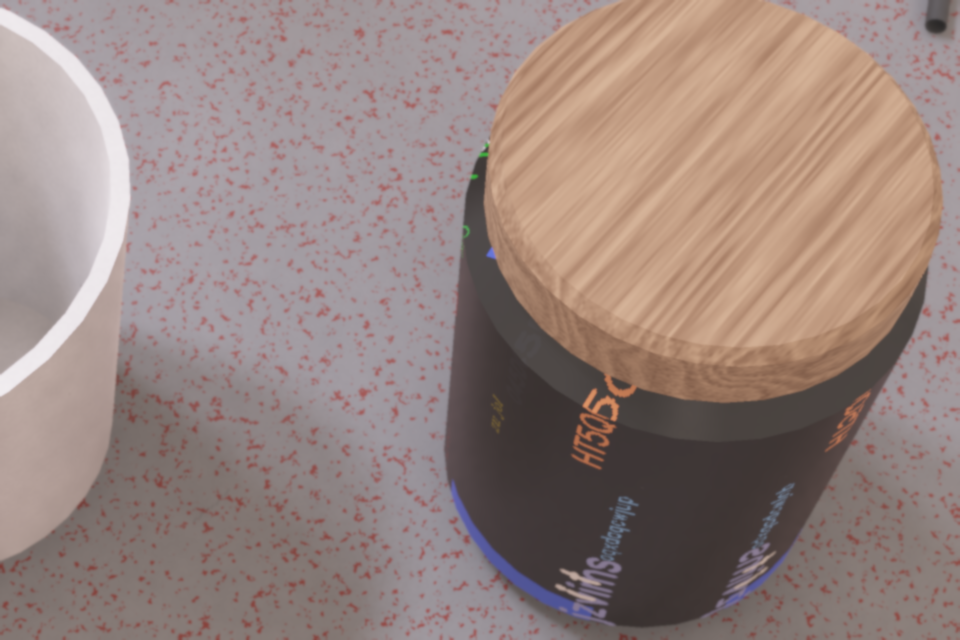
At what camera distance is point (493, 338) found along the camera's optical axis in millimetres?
260

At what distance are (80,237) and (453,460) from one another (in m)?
0.082

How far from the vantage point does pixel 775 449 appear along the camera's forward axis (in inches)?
10.04

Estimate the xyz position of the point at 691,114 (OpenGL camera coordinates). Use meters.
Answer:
(0.032, 0.031, -0.254)

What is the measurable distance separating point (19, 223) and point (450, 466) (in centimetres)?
9.7

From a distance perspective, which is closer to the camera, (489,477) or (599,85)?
(599,85)

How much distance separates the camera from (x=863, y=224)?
9.67 inches

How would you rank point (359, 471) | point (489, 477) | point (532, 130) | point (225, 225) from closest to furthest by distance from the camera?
point (532, 130) < point (489, 477) < point (359, 471) < point (225, 225)

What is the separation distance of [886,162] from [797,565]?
0.361 ft

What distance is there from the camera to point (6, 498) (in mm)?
294

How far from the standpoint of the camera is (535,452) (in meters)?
0.273

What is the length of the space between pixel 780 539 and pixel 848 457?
5.1 centimetres

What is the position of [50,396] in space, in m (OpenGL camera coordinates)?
(-0.069, -0.012, -0.270)

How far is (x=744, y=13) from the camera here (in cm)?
26.5

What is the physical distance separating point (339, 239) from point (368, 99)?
1.54 inches

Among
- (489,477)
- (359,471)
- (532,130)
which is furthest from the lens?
(359,471)

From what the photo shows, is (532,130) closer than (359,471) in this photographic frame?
Yes

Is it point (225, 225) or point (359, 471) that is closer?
point (359, 471)

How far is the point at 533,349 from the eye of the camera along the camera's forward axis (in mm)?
253

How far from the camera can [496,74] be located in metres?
0.392

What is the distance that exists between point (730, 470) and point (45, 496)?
129 mm

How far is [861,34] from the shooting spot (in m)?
0.404

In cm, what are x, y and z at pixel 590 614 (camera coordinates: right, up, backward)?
(2.1, -5.6, -31.6)
